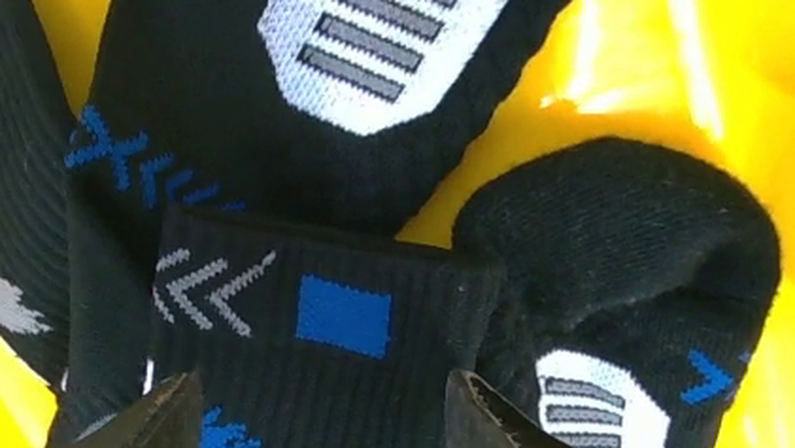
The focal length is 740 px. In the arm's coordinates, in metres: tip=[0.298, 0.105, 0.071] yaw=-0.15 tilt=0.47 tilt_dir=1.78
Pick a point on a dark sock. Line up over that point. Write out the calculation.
Dark sock: pixel (325, 341)
Where the gripper would land: (331, 359)
Offset right in the image ≈ -0.002 m
Offset up in the image ≈ 0.004 m
Image right, in the arm's axes = (cos(yaw), sin(yaw)) = (cos(-0.15), sin(-0.15)) = (0.989, -0.149)
Image up, in the arm's axes = (-sin(yaw), cos(yaw)) = (0.149, 0.989)
Move = offset right × image right + offset up × image up = -0.002 × (0.989, -0.149) + 0.004 × (0.149, 0.989) = (-0.001, 0.004) m
New position = tip + move = (0.298, 0.105) + (-0.001, 0.004) = (0.297, 0.109) m
Distance to move = √((-0.001)² + 0.004²) = 0.004 m
Lined up before moving (within 0.02 m)? 0.004 < 0.02, so yes
